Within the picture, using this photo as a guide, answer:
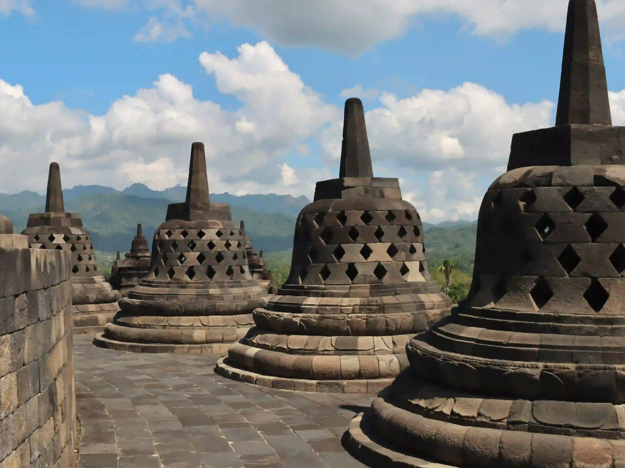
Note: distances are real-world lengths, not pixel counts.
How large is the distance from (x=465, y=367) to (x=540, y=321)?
2.62 feet

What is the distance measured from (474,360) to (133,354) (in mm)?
9484

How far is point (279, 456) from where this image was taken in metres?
7.43

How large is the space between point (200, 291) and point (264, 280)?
462 inches

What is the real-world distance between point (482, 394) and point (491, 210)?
6.21 feet

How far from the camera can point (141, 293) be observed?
15.9 m

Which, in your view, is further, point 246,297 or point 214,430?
point 246,297

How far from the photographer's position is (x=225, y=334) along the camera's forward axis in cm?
1516

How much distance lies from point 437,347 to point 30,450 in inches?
155

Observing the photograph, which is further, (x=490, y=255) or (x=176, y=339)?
(x=176, y=339)

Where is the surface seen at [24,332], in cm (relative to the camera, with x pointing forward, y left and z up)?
(532, 215, -73)

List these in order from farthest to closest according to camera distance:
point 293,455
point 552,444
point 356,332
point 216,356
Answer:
point 216,356
point 356,332
point 293,455
point 552,444

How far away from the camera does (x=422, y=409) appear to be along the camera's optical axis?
701cm

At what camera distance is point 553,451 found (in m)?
6.04

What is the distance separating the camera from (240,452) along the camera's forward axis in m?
7.53

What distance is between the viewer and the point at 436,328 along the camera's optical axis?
7682 mm

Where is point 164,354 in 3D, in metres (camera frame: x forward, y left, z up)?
(14.71, 3.02, -2.46)

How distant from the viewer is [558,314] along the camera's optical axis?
6.77 m

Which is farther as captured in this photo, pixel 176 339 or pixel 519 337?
pixel 176 339

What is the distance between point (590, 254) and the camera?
270 inches

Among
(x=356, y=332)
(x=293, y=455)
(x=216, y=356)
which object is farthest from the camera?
(x=216, y=356)

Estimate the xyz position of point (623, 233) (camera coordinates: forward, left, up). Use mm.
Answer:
(6843, -2828, 3)

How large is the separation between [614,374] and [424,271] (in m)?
6.57
